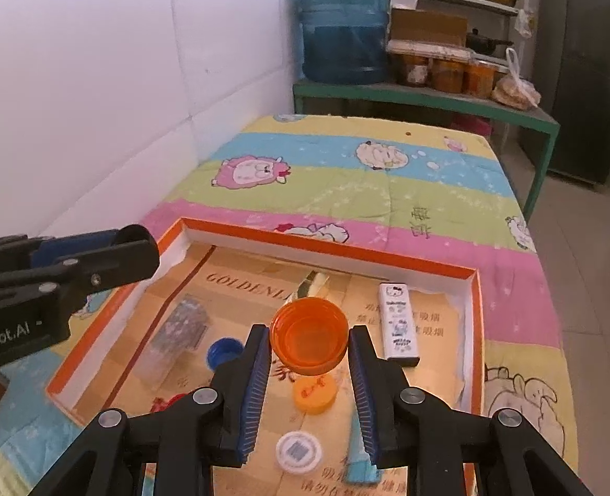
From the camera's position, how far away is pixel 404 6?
0.91 m

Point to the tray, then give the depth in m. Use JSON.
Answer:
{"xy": [329, 248], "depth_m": 0.289}

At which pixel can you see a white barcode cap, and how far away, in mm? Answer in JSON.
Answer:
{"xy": [298, 452], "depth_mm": 169}

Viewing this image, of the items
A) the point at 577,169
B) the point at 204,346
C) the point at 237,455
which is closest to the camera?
the point at 237,455

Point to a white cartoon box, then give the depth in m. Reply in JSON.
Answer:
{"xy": [399, 322], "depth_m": 0.238}

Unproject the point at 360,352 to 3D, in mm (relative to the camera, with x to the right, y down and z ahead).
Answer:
(18, 34, 101)

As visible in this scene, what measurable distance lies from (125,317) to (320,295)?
0.18 metres

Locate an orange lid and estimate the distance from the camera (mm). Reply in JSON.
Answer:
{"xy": [309, 335], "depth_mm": 122}

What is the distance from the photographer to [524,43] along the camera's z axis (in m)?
1.24

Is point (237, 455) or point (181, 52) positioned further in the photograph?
point (181, 52)

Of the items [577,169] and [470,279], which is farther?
[577,169]

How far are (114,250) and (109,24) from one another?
337 mm

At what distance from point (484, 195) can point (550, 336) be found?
23.5 centimetres

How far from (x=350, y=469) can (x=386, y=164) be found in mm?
417

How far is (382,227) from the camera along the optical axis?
1.157ft

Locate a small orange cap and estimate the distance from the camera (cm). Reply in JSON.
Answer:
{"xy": [315, 392], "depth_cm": 19.8}

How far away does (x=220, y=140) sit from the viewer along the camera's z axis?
0.57 metres

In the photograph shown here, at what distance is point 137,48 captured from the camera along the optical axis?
0.32 m

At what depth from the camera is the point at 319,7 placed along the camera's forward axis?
73.2 centimetres

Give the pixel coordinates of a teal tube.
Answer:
(363, 460)

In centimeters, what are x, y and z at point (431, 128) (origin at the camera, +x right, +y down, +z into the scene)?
(25.9, -24.6, 59.6)

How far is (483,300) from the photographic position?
0.874ft

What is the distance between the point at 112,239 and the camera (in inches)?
6.13
